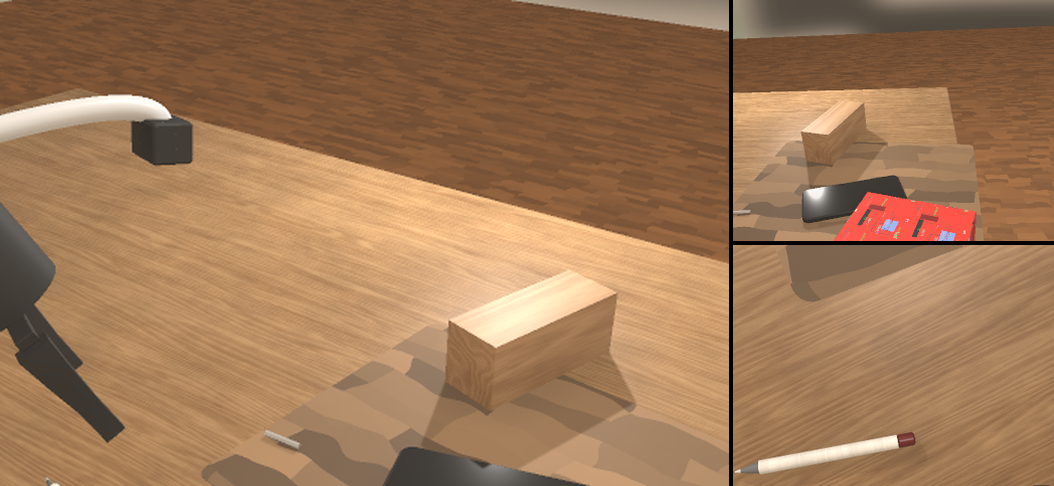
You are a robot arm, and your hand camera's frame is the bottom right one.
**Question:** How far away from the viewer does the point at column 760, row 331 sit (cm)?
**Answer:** 24.6 cm

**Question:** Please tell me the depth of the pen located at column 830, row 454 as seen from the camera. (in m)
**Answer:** 0.246 m

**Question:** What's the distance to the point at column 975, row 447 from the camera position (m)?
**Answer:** 0.261 m

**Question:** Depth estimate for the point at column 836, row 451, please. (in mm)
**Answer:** 246 mm

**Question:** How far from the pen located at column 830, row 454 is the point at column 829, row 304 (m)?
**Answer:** 0.088 m

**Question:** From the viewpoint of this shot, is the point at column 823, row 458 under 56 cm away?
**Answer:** Yep

